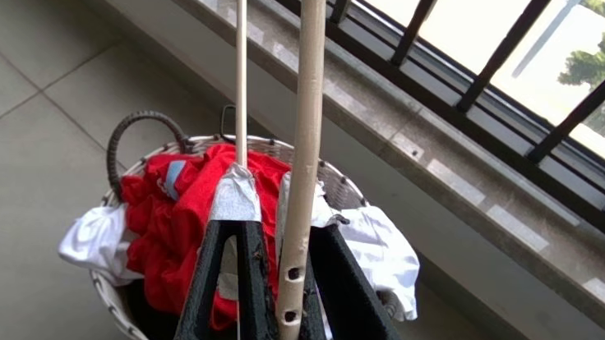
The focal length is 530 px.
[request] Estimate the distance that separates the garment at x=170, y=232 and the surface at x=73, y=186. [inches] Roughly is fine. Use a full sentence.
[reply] The distance of the garment at x=170, y=232 from the surface at x=73, y=186 is about 21 in.
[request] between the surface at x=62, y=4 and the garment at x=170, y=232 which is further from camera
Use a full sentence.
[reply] Looking at the surface at x=62, y=4 and the garment at x=170, y=232, the one further back is the surface at x=62, y=4.
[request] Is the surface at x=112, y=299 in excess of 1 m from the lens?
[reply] no
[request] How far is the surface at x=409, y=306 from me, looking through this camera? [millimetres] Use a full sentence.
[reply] The camera sees the surface at x=409, y=306 at a depth of 634 mm.
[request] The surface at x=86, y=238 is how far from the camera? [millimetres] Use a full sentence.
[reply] Measured from the camera, the surface at x=86, y=238 is 627 mm away.
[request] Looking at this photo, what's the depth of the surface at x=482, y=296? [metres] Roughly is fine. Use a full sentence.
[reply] The estimated depth of the surface at x=482, y=296 from the camera is 0.97 m.
